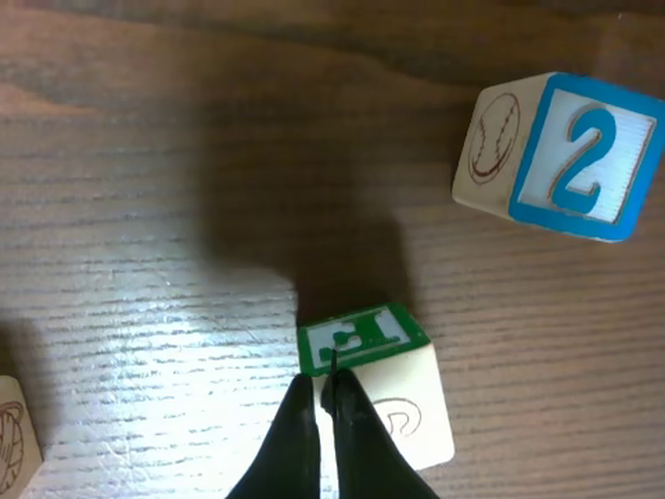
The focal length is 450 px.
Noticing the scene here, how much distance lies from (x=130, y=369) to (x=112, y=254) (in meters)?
0.032

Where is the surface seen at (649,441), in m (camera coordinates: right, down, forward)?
(0.103, 0.063, 0.150)

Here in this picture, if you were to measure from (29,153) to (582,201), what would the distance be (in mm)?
125

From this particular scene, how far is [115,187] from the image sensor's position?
10.9 cm

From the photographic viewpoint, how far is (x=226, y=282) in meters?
0.118

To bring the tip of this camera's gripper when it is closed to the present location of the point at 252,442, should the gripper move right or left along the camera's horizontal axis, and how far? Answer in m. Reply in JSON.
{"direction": "left", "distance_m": 0.019}

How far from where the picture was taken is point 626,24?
11.8cm

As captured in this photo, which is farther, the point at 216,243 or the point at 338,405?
the point at 216,243

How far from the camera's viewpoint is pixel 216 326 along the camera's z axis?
4.75 inches

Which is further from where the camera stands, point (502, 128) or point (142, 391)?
point (142, 391)

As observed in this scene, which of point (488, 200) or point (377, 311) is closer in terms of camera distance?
point (488, 200)

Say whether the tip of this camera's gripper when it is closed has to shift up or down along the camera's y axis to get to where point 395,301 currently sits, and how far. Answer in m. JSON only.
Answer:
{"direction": "up", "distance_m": 0.020}

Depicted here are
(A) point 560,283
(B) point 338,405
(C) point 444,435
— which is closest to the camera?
(B) point 338,405

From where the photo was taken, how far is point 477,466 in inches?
5.63

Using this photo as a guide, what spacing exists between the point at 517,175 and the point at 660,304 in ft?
0.275

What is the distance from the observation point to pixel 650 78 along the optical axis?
12.2 cm

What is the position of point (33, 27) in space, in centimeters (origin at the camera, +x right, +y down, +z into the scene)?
(-6.8, -5.1, 9.8)

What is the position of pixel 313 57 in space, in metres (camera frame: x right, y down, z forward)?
(-0.005, -0.047, 0.109)

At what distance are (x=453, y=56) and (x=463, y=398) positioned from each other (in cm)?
9.6

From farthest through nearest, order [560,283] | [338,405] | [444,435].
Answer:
[560,283]
[444,435]
[338,405]

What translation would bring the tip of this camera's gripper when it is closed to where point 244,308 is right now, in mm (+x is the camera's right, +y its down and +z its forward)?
(-20, -19, 26)

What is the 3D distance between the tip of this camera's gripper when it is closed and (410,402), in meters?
0.023

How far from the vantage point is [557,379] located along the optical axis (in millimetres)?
140

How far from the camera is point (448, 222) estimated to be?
0.123 m

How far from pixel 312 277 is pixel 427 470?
0.073 m

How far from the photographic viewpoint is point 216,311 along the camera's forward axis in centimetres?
12.0
